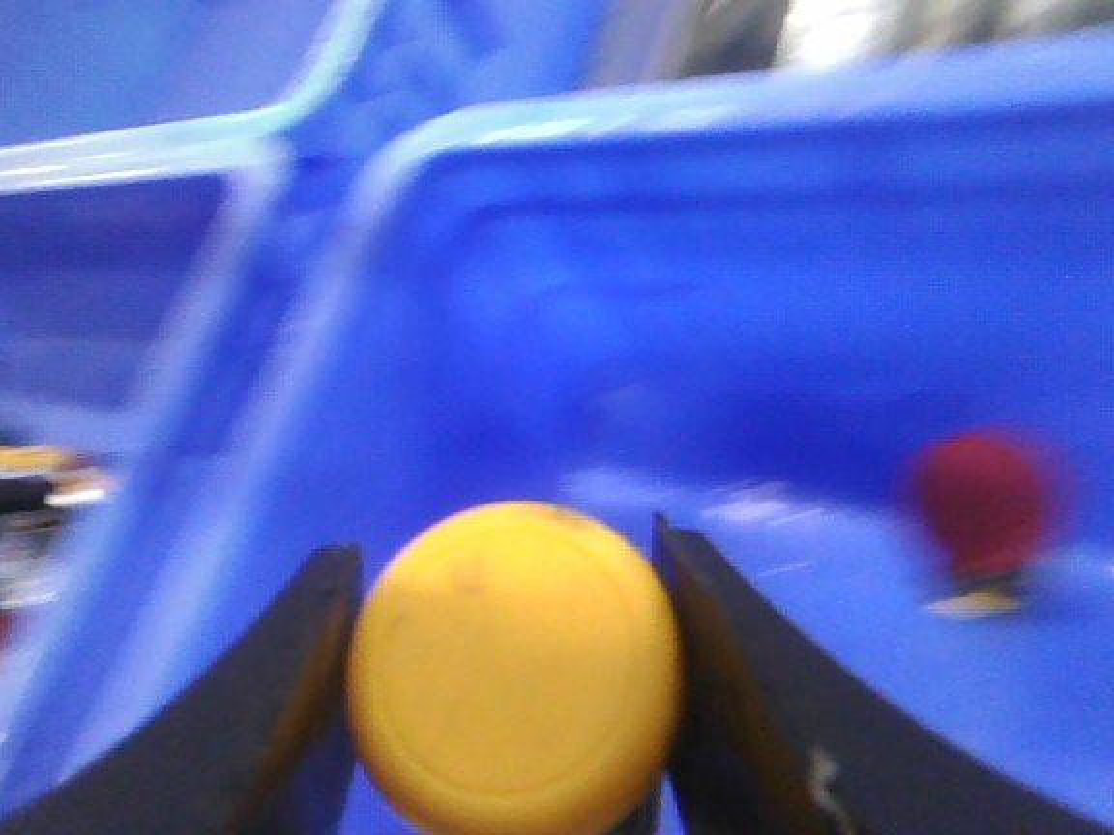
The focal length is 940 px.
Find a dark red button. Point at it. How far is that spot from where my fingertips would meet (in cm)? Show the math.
Where the fingertips would meet: at (508, 608), depth: about 11.7 cm
Dark red button: at (977, 499), depth: about 28.1 cm
Forward = object depth - fingertip depth = 28.1 - 11.7 = 16.4 cm
Right of the fingertips: about 13.9 cm
Down from the fingertips: about 1.2 cm
Total distance = sqrt(forward^2 + right^2 + down^2) = sqrt(16.4^2 + 13.9^2 + 1.2^2) = 21.5 cm
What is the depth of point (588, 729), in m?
0.09
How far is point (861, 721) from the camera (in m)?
0.07
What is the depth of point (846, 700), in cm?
7.8
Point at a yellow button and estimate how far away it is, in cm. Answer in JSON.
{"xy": [513, 665], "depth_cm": 9.2}
